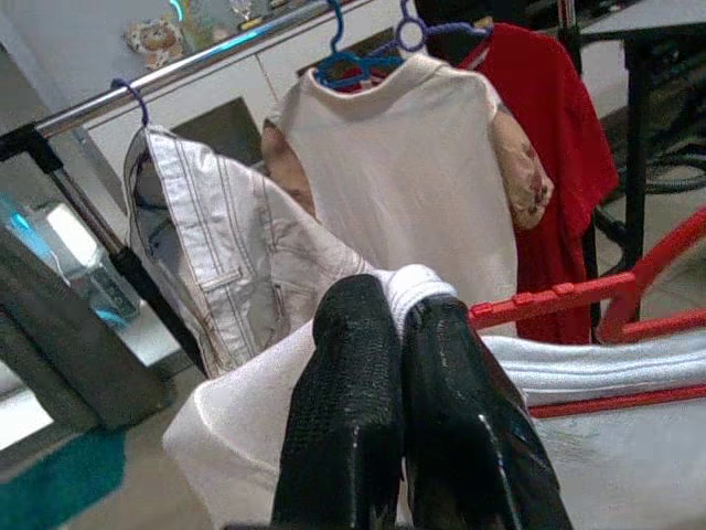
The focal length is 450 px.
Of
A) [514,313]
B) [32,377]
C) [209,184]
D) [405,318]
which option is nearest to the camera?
[405,318]

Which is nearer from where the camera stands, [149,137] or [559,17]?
[149,137]

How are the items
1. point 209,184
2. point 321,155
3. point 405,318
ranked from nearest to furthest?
point 405,318 → point 209,184 → point 321,155

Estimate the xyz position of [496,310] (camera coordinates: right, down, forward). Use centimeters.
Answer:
(3.2, 1.0, 10.6)

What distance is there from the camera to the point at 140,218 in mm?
615

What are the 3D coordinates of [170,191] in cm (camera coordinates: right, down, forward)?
(-21.3, -8.5, 51.0)

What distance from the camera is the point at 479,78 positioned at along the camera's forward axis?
1.689 ft

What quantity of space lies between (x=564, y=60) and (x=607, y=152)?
0.14m

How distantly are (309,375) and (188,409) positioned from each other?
0.08m

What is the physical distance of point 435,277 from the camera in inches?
3.64

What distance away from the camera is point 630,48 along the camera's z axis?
2.414ft

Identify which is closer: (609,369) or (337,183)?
(609,369)

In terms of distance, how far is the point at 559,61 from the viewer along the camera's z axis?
21.69 inches

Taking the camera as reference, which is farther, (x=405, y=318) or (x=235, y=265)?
(x=235, y=265)

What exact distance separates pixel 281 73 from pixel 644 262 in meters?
0.96

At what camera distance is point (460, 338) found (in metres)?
0.07

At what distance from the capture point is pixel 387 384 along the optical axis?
0.07 meters

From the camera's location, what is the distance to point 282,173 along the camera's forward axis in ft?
2.35

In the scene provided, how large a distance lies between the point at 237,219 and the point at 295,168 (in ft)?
0.70

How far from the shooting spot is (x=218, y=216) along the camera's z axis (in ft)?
1.69

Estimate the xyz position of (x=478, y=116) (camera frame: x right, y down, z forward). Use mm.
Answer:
(141, -178, 538)

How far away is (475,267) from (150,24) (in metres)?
1.09

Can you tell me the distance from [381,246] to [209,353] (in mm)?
299
